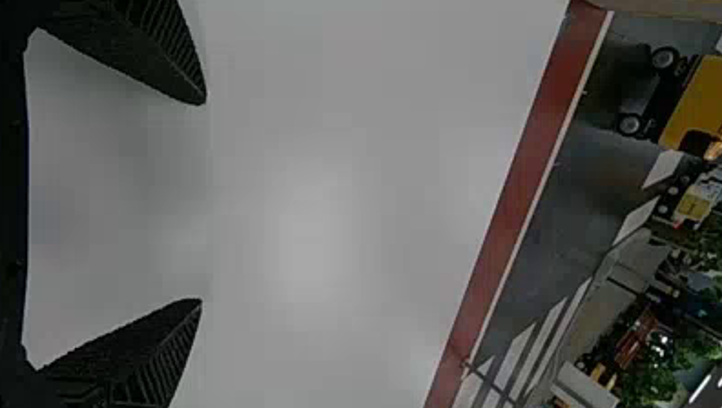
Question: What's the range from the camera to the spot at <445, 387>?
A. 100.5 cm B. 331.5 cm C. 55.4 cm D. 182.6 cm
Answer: B.

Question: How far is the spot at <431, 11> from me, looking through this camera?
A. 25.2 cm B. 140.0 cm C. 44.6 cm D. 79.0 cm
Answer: A.

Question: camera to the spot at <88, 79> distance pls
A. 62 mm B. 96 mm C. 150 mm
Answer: C.

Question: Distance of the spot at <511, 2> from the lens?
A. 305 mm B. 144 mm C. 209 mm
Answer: A.

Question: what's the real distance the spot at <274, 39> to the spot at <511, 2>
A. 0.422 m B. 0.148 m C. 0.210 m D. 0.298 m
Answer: C.

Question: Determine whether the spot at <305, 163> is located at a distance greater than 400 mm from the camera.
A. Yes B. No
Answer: B.

